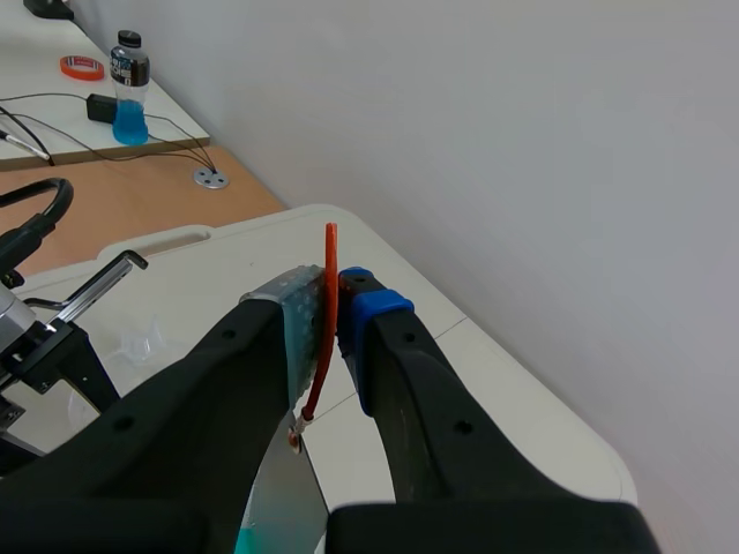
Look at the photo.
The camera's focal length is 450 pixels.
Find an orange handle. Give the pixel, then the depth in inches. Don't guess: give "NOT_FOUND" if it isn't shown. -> column 329, row 312, 5 inches
